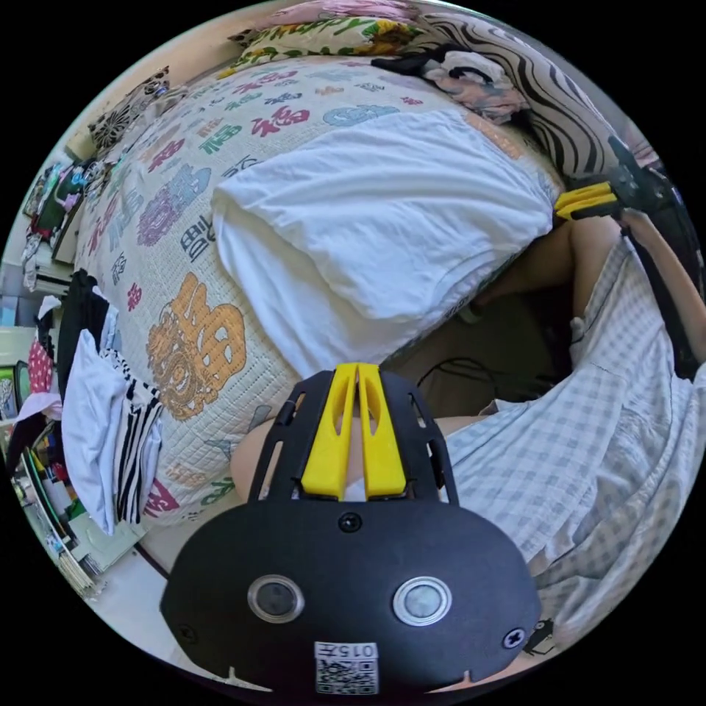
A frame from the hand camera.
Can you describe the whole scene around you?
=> You are looking down at a bed with a patterned quilted cover, and a white garment is spread out near its edge. More clothes, including white and black-and-white striped pieces, lie on the left side of the bed, with cluttered shelves beyond them. A person in a checked garment sits on the right, and a second gripper with yellow fingers is visible on that side.
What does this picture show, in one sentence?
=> It shows a fisheye view of a white garment laid out on a patterned bed, with a black gripper with yellow fingers in front and a person sitting beside the bed.
Distance of the spot at x=488, y=262 from the lens, in centimeters? Answer in a sentence.
=> The z-distance from the camera to the spot at x=488, y=262 is 25.7 centimetres.
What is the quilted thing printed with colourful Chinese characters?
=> It is a bedspread covering the bed.
